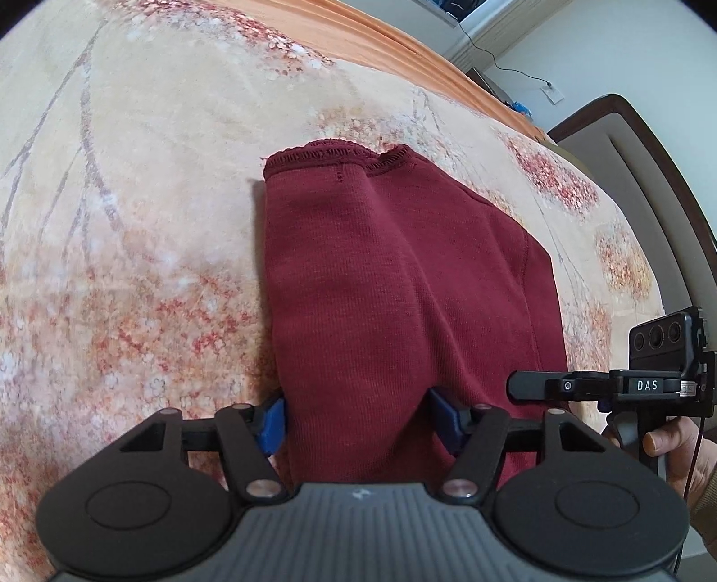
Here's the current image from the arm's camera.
Find which of the orange sheet at (x=404, y=48) and the dark red knitted garment at (x=395, y=286) lies farther from the camera.
=> the orange sheet
Camera distance of the spot at pixel (x=182, y=444), in centimetres?
=> about 7.3 centimetres
Checking: how far is the spot at pixel (x=419, y=466) from my camera right now, in centimetres?
=> about 11.9 centimetres
